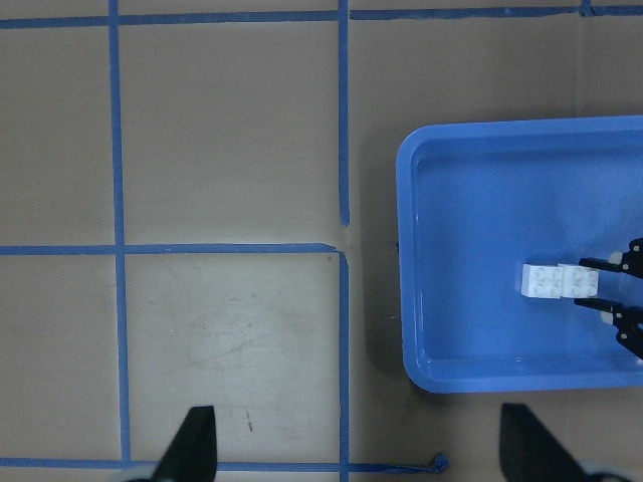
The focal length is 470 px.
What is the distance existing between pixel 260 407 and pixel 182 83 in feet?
1.17

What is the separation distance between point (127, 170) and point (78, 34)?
5.93 inches

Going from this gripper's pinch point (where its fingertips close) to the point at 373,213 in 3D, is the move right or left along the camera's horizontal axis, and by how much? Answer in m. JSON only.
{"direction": "right", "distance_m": 0.039}

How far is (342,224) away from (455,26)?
0.23m

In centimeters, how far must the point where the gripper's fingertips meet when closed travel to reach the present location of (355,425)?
37.3

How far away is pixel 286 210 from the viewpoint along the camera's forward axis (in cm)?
49.4

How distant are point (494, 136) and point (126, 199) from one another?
0.38 m

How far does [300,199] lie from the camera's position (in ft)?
1.61

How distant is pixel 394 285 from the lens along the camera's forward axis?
1.621ft

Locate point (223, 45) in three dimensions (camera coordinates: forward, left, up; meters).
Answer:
(0.485, 0.105, 0.206)

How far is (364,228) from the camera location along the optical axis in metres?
0.49

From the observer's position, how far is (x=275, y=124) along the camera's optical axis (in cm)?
48.8

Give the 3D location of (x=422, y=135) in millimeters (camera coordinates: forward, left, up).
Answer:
(452, -95, 105)

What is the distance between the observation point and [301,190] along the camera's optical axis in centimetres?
49.2

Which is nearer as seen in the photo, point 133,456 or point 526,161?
point 526,161

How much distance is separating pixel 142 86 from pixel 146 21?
0.221 ft

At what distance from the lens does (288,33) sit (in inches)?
18.98

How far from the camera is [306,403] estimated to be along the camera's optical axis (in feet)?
1.66

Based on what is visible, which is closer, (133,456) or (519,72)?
(519,72)

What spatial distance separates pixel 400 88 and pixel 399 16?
7.3cm

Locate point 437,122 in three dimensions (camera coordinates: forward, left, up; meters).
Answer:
(0.482, -0.117, 0.125)

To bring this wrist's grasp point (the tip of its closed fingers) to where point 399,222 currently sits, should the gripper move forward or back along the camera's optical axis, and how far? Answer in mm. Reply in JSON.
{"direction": "forward", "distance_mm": 298}

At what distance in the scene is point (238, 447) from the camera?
20.10 inches

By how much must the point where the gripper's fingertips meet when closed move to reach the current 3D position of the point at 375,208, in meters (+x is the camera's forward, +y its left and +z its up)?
(0.330, -0.041, 0.094)
